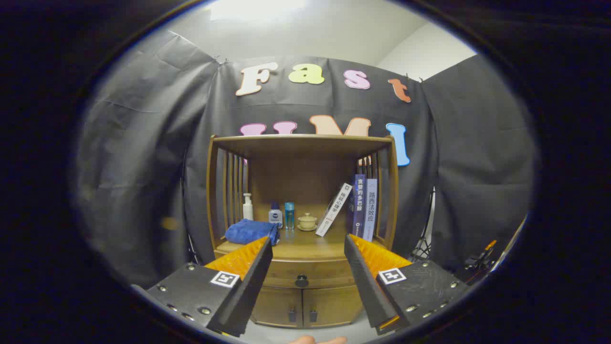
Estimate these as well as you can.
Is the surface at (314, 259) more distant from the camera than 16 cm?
Yep
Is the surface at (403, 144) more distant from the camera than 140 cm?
Nope
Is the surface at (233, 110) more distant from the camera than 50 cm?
Yep
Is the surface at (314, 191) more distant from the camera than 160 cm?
Nope
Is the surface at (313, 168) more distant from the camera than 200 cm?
Nope
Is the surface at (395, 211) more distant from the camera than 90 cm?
Nope
